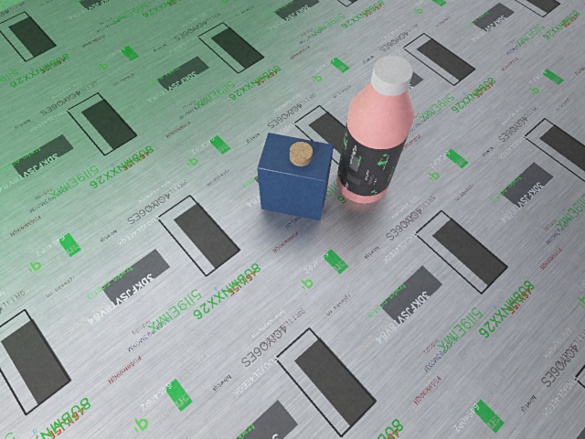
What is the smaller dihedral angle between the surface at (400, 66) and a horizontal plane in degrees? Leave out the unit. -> 0
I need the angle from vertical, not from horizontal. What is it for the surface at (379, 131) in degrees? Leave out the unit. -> 25
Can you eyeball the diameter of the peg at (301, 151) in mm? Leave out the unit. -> 21
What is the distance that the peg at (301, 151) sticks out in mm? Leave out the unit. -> 9
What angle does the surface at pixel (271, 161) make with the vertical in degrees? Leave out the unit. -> 90
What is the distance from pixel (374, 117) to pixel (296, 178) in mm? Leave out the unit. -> 87
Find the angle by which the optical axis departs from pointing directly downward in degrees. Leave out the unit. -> 27
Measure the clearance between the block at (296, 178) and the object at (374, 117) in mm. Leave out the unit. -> 11
